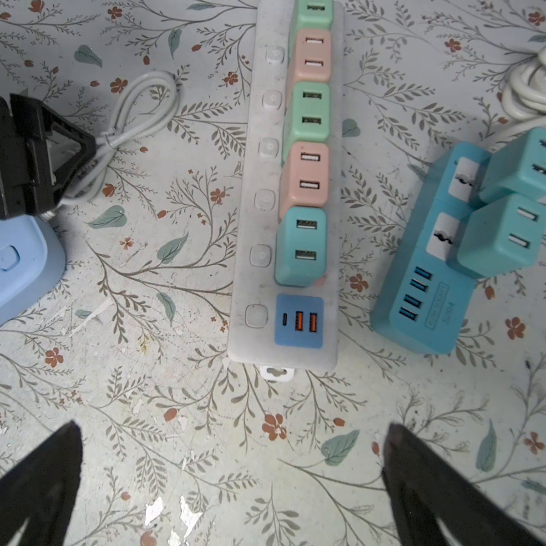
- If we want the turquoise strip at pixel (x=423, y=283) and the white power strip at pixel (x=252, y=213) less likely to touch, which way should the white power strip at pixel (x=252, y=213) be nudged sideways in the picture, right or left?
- left
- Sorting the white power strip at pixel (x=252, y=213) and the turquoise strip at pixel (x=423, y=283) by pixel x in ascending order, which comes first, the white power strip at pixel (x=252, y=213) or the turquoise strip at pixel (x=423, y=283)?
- the white power strip
